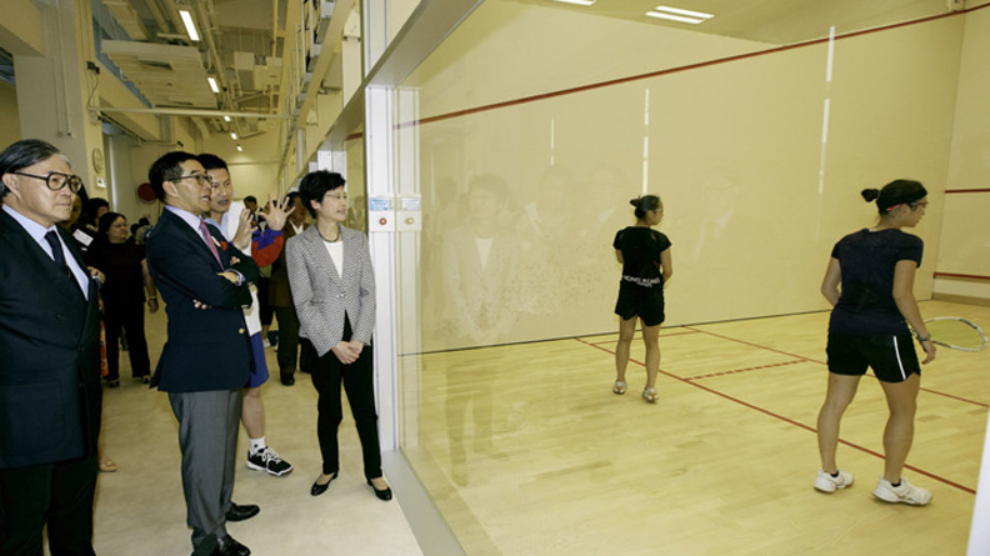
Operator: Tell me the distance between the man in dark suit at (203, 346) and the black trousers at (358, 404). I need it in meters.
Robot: 0.94 m
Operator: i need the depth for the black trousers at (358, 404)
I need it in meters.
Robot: 3.14 m
